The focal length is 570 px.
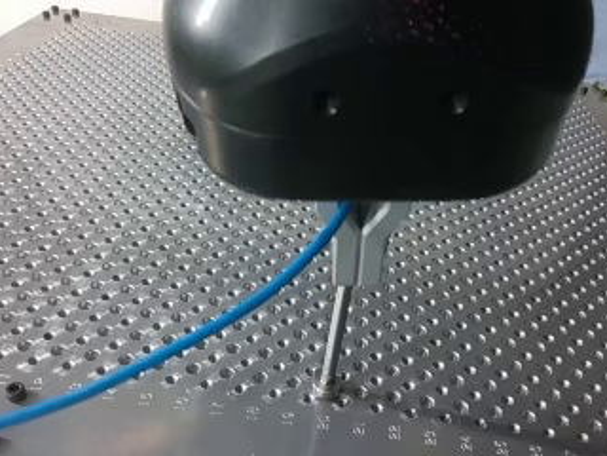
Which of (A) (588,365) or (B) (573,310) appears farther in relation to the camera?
(B) (573,310)

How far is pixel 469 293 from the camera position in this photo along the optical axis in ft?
1.391

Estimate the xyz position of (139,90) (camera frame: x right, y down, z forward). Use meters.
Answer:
(-0.185, -0.155, 0.662)

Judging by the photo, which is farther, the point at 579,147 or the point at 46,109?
the point at 579,147

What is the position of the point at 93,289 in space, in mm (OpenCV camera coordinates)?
(-140, 41, 388)

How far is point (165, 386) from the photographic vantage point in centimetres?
32.8

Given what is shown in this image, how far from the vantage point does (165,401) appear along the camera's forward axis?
320 mm

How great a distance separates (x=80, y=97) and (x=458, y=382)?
0.493m

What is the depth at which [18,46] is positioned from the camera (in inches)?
28.79

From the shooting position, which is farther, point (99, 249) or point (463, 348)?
point (99, 249)

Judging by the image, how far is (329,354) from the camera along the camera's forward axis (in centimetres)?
32.0

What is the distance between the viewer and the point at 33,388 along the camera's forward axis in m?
0.319

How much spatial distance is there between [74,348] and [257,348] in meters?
0.108

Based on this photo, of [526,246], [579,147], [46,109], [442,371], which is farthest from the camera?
[579,147]

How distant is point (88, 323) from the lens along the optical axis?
0.362 meters

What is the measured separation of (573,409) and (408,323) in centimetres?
11.2

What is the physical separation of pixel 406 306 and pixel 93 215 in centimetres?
25.1

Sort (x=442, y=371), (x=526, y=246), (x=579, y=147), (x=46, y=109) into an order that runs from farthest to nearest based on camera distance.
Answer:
(x=579, y=147) > (x=46, y=109) > (x=526, y=246) > (x=442, y=371)

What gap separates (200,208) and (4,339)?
18.3 cm

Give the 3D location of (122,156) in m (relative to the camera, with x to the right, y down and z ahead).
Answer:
(-0.167, -0.065, 0.537)

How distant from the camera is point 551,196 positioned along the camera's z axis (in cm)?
55.8

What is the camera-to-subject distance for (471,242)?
479 mm

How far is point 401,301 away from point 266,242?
4.49 inches
